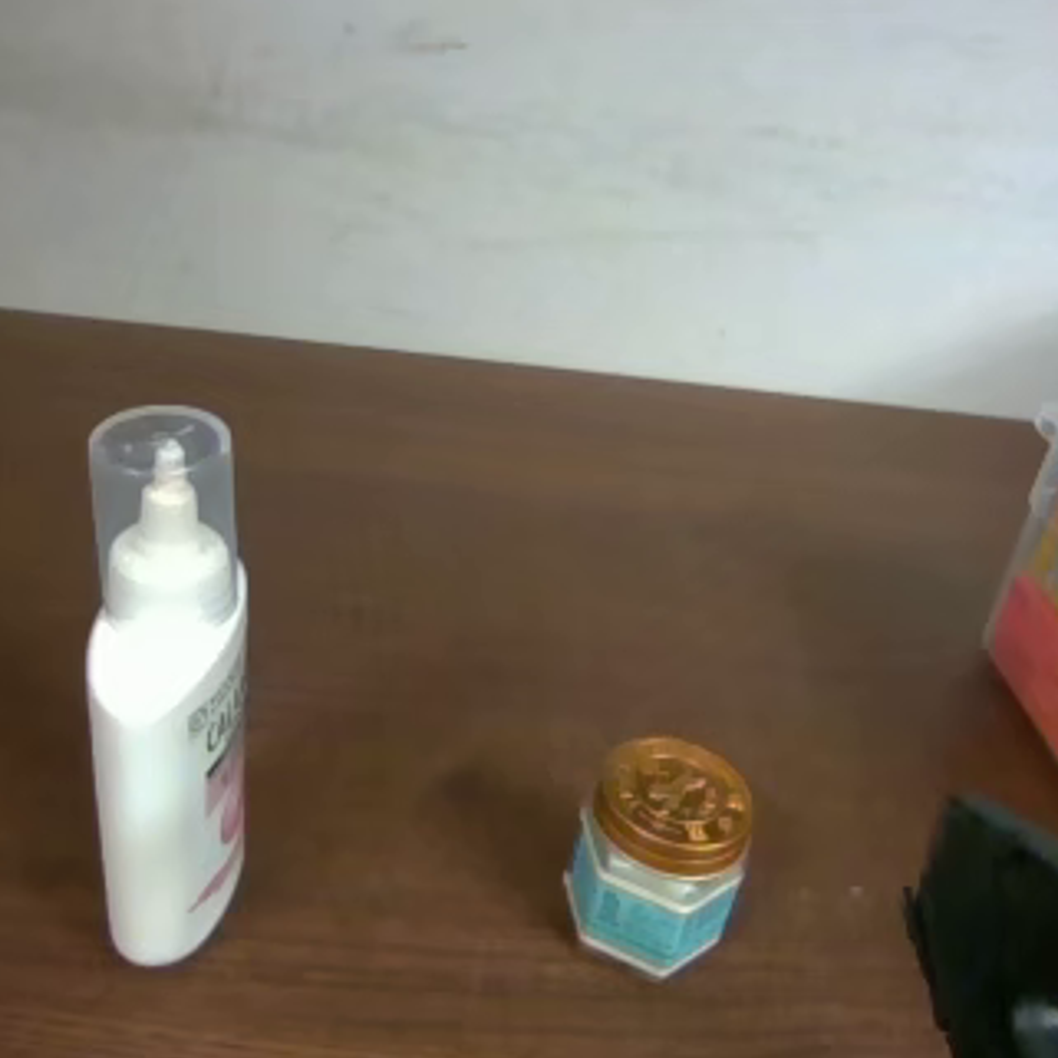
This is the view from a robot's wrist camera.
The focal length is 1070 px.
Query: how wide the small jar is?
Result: 4.0 cm
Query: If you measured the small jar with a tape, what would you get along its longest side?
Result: 5.8 cm
